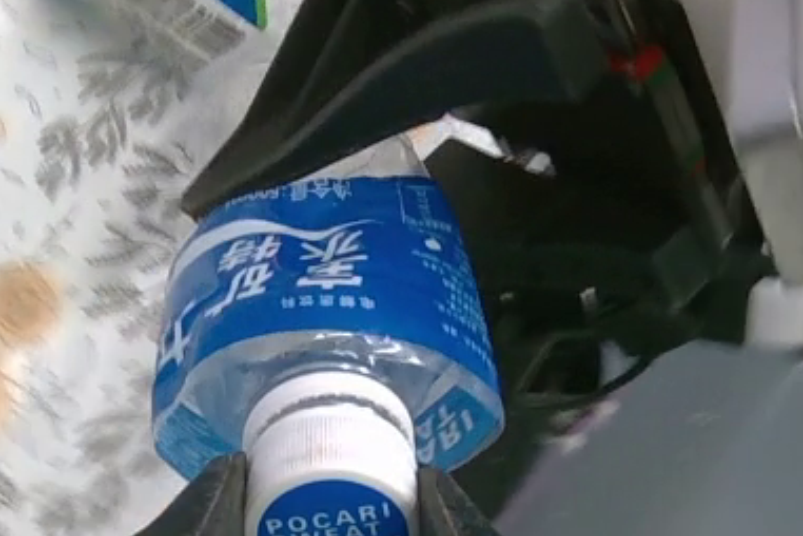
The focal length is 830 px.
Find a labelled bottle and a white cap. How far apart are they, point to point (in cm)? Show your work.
Labelled bottle: at (323, 353), depth ≈ 15.6 cm
White cap: at (331, 469), depth ≈ 13.3 cm
Gap in the image plane ≈ 2.0 cm
Depth gap = 15.6 − 13.3 = 2.3 cm
Total distance = √(gap in the image plane² + depth gap²) = √(2.0² + 2.3²) = 3.0 cm
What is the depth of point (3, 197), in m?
0.302
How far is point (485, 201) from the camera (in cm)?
23.0
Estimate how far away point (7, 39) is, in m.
0.302
